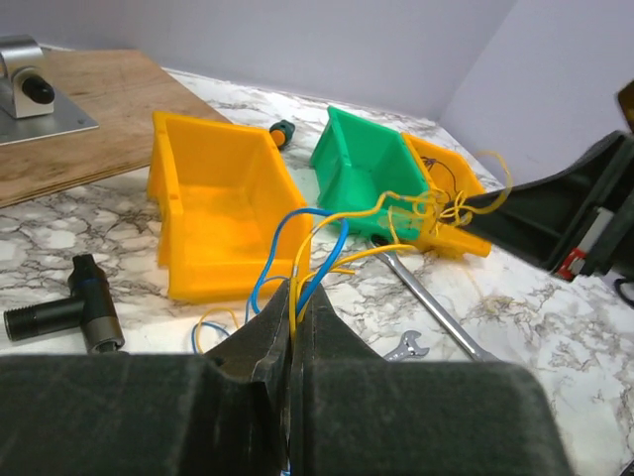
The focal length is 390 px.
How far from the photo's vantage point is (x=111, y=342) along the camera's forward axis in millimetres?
260

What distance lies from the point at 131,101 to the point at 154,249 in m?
0.235

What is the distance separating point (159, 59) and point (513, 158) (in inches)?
28.55

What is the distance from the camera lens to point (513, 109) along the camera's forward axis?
2.755ft

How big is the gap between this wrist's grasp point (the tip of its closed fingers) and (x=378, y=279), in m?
0.308

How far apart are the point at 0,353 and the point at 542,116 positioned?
92.1 centimetres

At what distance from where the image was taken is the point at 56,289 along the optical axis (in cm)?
28.8

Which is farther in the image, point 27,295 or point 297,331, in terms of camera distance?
point 27,295

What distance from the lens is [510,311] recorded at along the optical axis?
20.00 inches

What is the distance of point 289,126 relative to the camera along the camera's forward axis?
22.17 inches

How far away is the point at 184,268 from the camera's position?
0.292 meters

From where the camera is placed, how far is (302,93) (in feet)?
2.470

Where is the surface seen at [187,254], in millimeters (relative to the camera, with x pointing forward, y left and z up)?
(357, 122, -11)

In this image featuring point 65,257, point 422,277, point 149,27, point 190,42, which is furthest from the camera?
point 190,42

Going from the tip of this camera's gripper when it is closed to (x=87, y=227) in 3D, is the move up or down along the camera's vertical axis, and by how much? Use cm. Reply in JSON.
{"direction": "up", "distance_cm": 3.2}

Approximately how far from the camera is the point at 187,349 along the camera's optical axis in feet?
0.974

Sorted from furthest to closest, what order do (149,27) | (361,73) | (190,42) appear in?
(361,73) → (190,42) → (149,27)

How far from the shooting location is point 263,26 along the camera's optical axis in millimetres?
635

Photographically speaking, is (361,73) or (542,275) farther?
(361,73)

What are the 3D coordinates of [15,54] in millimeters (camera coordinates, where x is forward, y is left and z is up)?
(340, 269, 166)

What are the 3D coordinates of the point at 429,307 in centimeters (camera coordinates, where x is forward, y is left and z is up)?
(44.1, -12.5, -7.4)

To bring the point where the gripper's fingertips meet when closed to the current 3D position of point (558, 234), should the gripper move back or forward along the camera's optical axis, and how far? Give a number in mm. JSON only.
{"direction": "forward", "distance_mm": 112}

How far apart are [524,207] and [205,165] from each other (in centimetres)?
30.8

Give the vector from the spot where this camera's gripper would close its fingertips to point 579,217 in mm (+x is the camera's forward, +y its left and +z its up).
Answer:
(102, -176, 35)

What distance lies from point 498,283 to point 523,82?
1.689 ft

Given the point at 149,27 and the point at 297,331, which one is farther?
the point at 149,27

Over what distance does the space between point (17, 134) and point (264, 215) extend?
242 millimetres
